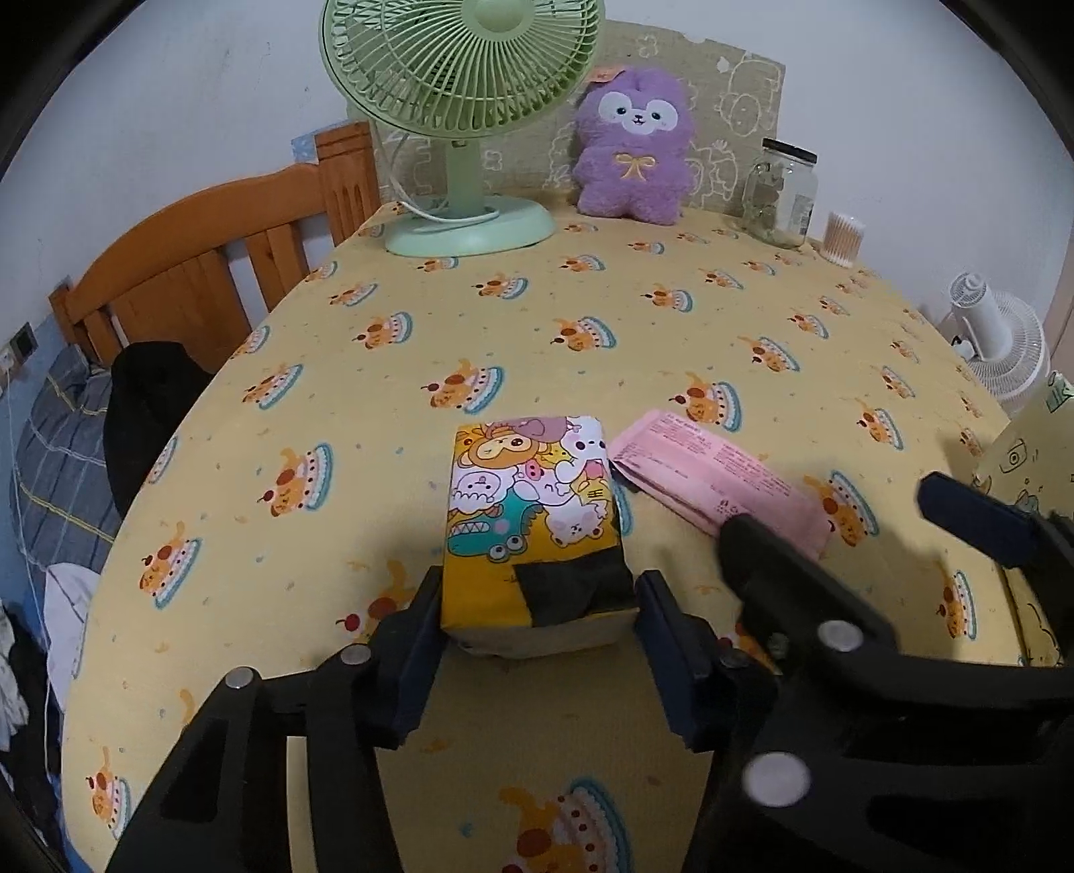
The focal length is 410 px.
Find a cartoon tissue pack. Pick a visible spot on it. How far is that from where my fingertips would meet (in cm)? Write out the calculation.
Where the fingertips would meet: pixel (540, 578), depth ≈ 13.1 cm
Cartoon tissue pack: pixel (531, 511), depth ≈ 11.7 cm
Ahead = object depth - fingertip depth = 11.7 - 13.1 = -1.4 cm
Right of the fingertips ≈ -0.3 cm
Down from the fingertips ≈ -2.3 cm
Distance = sqrt(ahead^2 + right^2 + down^2) = sqrt((-1.4)^2 + (-0.3)^2 + (-2.3)^2) = 2.7 cm
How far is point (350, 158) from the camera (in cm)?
38.4
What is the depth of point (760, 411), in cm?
18.6
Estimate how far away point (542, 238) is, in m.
0.343
